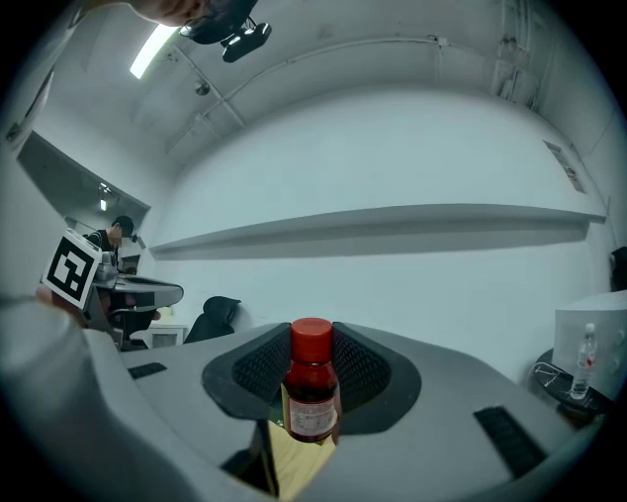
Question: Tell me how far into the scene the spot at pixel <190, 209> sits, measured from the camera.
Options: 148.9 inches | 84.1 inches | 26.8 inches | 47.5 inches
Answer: 47.5 inches

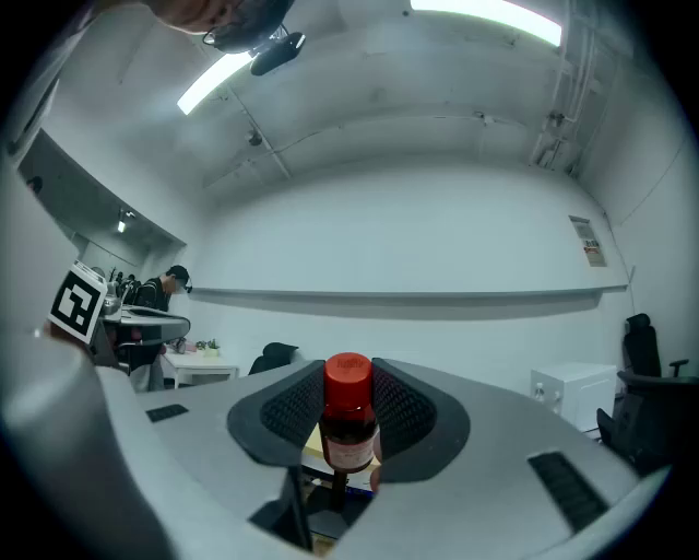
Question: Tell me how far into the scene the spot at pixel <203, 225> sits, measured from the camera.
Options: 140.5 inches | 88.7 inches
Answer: 88.7 inches

